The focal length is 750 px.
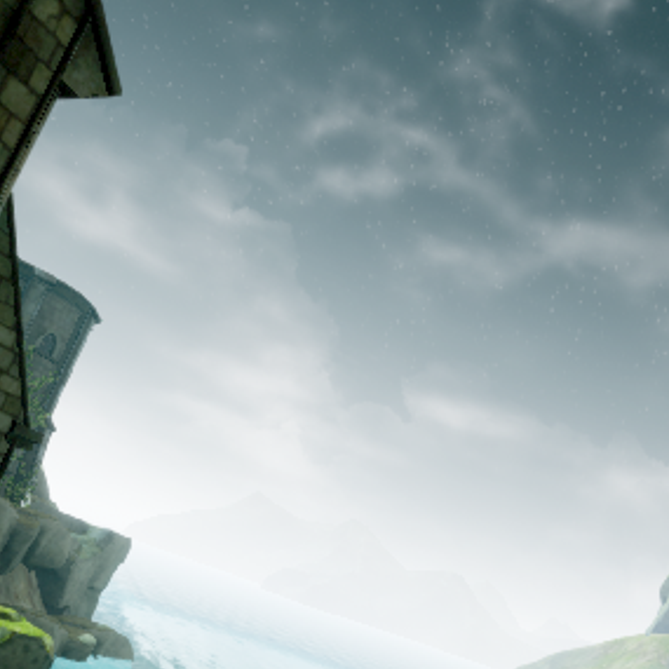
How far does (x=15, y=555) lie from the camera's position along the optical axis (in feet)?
102

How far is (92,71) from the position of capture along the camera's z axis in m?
8.06

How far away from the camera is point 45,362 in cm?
3504

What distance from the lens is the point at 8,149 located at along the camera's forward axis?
24.2 feet

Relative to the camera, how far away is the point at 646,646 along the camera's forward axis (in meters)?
61.6

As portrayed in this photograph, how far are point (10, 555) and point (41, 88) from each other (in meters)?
28.0

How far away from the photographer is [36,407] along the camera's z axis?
34.3 m

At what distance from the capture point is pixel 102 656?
33443 mm

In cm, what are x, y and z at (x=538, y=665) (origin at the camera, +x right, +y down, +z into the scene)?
(2041, 3313, 6920)

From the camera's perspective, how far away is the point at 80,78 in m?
7.95

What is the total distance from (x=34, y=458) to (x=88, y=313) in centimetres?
714

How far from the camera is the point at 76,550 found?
36.3 metres

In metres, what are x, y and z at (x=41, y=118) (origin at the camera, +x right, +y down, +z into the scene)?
(-2.73, -1.95, 7.80)

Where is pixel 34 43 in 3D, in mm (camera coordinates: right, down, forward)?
(-2648, -2521, 7517)
